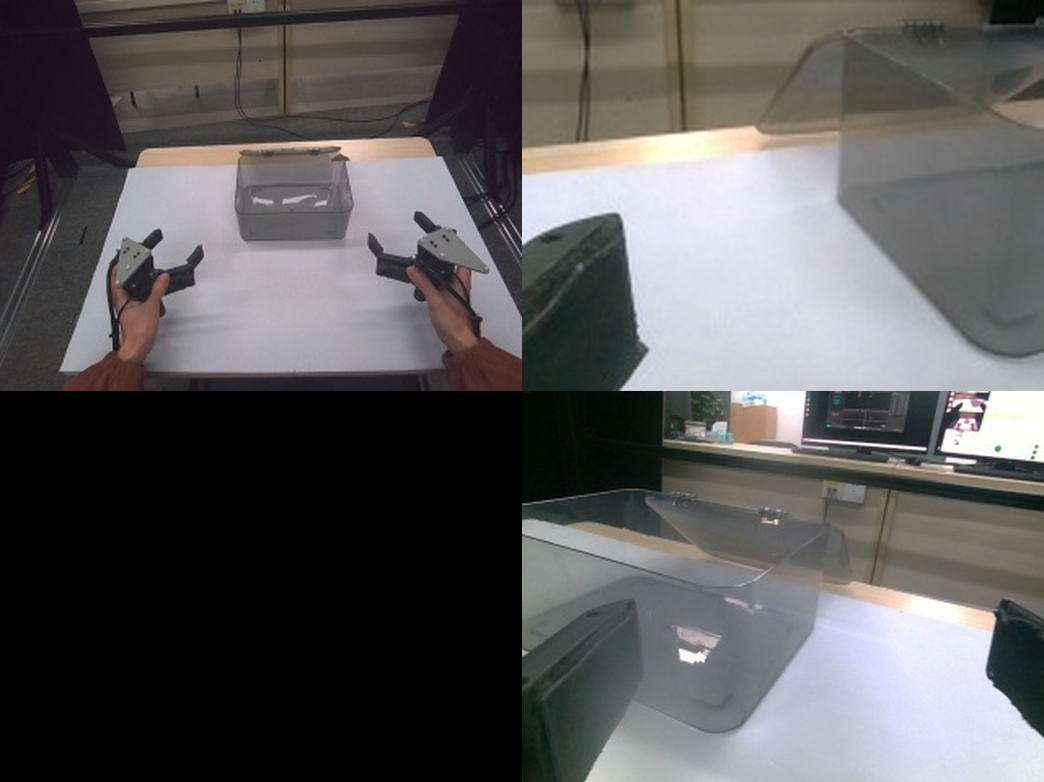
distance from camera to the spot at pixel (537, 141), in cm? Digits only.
143.5
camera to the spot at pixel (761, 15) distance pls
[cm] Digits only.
152.8
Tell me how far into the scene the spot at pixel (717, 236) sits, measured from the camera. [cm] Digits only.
31.2
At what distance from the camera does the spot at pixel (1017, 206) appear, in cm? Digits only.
20.4
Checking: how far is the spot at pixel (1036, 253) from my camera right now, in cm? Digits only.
20.7
